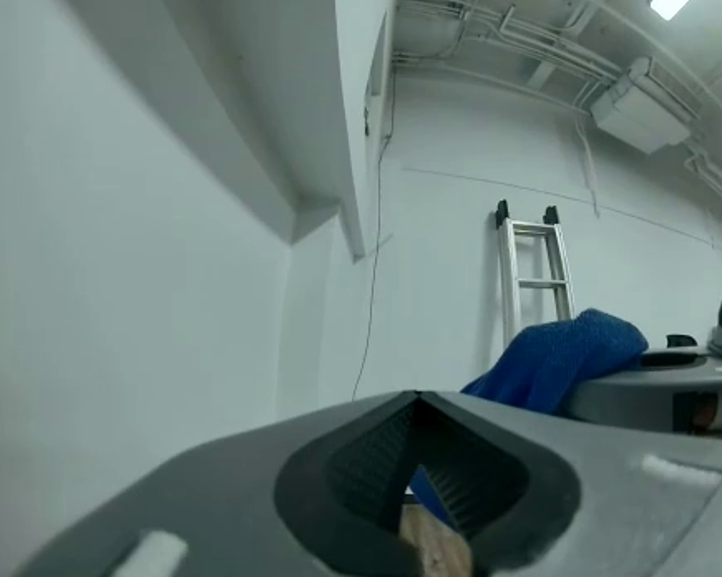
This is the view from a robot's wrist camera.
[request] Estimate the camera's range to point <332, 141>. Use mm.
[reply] 449 millimeters
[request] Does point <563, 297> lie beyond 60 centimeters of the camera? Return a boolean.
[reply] True
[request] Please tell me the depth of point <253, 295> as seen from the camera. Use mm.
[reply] 515 millimeters
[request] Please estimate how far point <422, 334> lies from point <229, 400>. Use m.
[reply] 1.138 meters
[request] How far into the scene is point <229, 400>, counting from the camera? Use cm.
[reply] 43.5 centimeters
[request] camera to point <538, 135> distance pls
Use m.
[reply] 1.531 meters
